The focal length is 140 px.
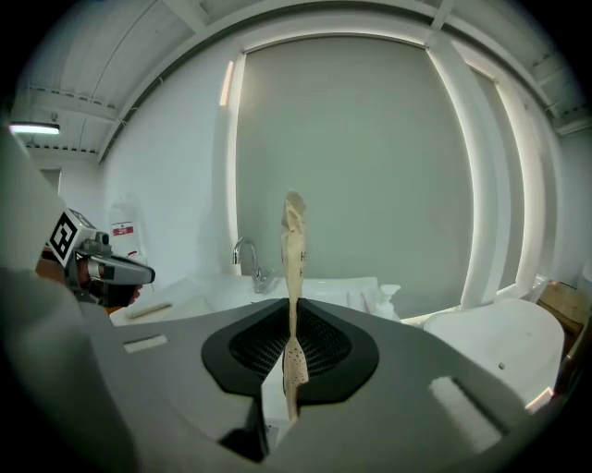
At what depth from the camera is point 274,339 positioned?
0.083 metres

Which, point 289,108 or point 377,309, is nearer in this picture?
point 377,309

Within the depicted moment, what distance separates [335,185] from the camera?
671mm

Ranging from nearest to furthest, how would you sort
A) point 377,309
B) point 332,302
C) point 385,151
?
point 377,309 → point 332,302 → point 385,151

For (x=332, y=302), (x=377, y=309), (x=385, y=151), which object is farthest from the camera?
(x=385, y=151)

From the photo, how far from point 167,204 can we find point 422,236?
1.560 metres

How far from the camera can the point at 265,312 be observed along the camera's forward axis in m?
0.082

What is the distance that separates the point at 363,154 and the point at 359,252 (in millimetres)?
509

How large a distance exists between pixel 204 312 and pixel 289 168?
2.713ft

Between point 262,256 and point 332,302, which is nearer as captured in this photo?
point 332,302

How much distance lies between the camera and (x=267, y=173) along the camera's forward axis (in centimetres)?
72.8

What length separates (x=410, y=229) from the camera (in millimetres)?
624

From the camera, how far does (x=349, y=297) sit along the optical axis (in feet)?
1.711

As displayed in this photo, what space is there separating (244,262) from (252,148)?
0.692 metres

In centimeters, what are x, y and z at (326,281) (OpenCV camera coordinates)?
(13.3, 22.0, 59.4)

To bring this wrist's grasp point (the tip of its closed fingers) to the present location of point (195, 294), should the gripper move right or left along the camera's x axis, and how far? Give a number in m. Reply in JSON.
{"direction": "left", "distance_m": 0.479}

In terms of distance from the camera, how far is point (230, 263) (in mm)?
765

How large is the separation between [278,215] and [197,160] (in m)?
0.570

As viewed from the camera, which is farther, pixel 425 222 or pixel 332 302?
pixel 425 222

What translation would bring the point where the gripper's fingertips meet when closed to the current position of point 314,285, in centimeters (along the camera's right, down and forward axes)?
(8.2, 18.5, 48.3)

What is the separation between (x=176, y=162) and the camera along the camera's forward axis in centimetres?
67.5

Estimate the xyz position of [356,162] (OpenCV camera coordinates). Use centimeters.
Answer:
(30.2, -35.6, 63.6)

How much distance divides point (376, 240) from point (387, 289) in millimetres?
446

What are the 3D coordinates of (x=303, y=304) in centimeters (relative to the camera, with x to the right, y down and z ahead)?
(0.5, 5.3, 9.5)

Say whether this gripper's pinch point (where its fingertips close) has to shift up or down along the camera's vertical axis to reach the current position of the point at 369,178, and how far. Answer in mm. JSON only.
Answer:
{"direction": "up", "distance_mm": 323}

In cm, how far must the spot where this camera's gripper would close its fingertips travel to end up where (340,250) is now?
64.4

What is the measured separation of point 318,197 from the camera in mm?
693
